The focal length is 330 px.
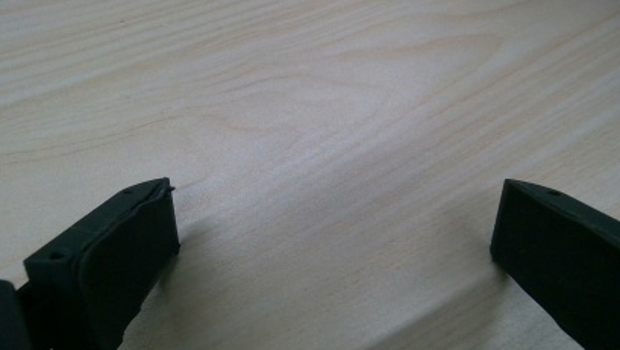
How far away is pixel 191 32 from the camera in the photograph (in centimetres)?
13.7

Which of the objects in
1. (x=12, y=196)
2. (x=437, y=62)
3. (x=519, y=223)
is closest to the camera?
(x=519, y=223)

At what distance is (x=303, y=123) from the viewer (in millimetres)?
116

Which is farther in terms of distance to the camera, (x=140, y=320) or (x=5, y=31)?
(x=5, y=31)

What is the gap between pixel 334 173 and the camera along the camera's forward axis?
108 mm

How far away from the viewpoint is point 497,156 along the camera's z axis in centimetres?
11.1

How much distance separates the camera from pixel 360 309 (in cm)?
9.0

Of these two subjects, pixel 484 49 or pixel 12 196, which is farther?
pixel 484 49

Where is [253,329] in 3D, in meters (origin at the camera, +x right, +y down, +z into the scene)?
(-0.015, 0.041, 0.087)

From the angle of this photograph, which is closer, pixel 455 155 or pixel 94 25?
pixel 455 155

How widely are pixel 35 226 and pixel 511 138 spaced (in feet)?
0.517

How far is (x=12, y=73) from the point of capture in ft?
0.416

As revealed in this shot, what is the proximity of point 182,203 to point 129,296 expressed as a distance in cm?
3.8

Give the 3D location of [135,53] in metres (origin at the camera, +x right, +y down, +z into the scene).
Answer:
(-0.070, -0.049, 0.131)

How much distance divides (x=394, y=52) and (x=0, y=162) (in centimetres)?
14.7

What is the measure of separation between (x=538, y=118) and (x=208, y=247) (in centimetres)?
12.1

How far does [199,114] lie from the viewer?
11.8cm

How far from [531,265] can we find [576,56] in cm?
10.5

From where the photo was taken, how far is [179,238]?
9.7 centimetres

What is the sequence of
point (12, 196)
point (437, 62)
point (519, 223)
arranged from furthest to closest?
1. point (437, 62)
2. point (12, 196)
3. point (519, 223)

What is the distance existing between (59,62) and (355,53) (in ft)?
0.388

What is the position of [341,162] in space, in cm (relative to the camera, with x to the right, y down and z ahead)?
(1.1, -0.4, 11.0)

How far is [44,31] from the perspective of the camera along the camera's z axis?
137 mm
